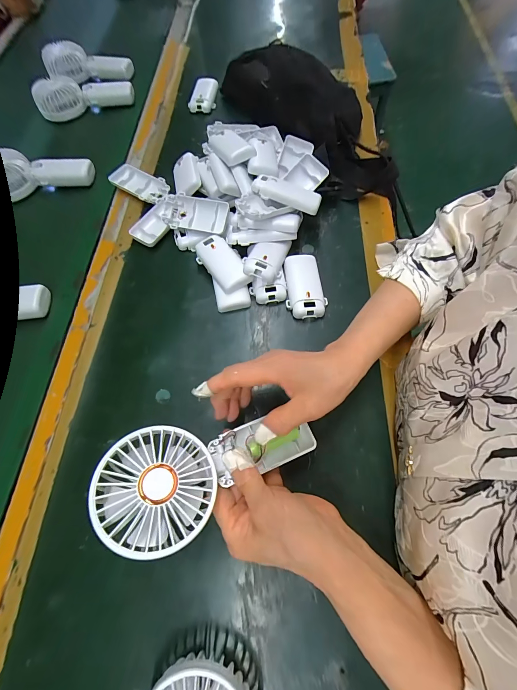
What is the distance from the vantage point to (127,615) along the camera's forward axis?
26.7cm

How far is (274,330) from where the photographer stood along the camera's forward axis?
37.0 centimetres

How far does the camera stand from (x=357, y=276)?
406mm

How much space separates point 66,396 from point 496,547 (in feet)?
1.313

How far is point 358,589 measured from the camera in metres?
0.193

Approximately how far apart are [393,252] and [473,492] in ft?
1.002

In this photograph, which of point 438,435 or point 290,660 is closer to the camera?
point 438,435

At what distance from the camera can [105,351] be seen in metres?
0.366

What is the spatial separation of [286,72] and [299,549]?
61.9cm

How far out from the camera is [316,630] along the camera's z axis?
0.842 feet

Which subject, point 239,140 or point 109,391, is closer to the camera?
point 109,391

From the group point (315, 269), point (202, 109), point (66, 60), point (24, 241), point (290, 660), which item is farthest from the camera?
point (66, 60)

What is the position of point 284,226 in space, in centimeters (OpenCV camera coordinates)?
(3.4, -15.6, 39.2)

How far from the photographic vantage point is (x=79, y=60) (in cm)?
64.2

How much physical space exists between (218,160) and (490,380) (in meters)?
0.430

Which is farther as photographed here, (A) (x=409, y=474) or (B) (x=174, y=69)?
(B) (x=174, y=69)

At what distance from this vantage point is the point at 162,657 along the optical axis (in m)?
0.259

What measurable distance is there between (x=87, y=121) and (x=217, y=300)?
0.572m

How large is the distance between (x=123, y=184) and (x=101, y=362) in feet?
0.991

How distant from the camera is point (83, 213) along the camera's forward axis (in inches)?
20.57

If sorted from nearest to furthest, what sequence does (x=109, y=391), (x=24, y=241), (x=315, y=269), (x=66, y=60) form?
1. (x=109, y=391)
2. (x=315, y=269)
3. (x=24, y=241)
4. (x=66, y=60)

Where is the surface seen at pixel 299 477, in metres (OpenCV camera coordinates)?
(0.041, 0.133, 0.300)

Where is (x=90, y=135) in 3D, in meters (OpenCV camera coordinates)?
(-0.369, -0.461, 0.655)
